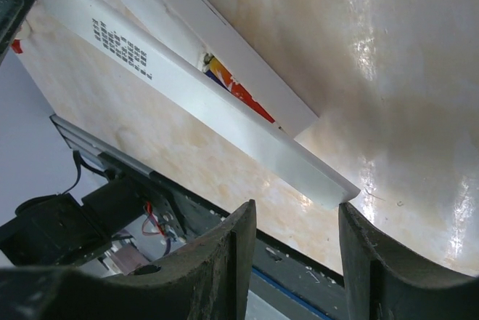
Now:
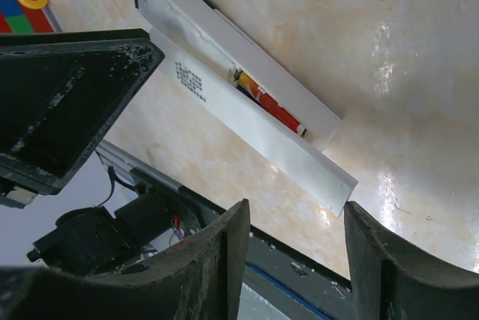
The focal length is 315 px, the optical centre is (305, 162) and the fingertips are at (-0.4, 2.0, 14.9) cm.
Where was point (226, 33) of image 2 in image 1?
[196, 8]
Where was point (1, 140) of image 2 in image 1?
out of view
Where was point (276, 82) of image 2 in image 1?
[249, 71]
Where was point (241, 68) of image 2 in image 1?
[212, 52]
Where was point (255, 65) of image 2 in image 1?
[226, 49]
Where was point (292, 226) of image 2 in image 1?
[265, 212]
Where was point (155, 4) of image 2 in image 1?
out of view
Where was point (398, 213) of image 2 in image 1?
[369, 199]
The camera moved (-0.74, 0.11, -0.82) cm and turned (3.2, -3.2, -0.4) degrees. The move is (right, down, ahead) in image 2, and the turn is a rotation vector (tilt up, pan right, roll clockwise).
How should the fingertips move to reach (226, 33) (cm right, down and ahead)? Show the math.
Same point in image 1: (196, 8)
Lens distortion: small
Corrected for the turn = (196, 8) rotated by (-3.2, 3.2, 0.4) degrees = (219, 31)
Shift in x = 219 - 226 = -7 px, too small to triangulate
Depth by eye: about 17.1 cm
Right of the camera = (x - centre x) * depth / focal length = (226 - 305) * 17.1 / 315 = -4.3 cm
Down from the camera = (y - centre y) * depth / focal length = (33 - 162) * 17.1 / 315 = -7.0 cm
Offset = (right, down, depth) - fingertips = (-4.3, -7.0, 17.1) - (-0.4, 2.0, 14.9) = (-3.9, -9.0, 2.2) cm
Between the fingers? no
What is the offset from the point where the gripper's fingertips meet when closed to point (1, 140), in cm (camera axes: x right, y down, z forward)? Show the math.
Same point in image 1: out of view, so can't triangulate
Depth by eye: about 13.4 cm
Right of the camera: about -13.1 cm
Down from the camera: about -1.0 cm
Offset = (right, down, depth) - fingertips = (-13.1, -1.0, 13.4) - (-0.4, 2.0, 14.9) = (-12.7, -3.0, -1.5) cm
Between the fingers? no
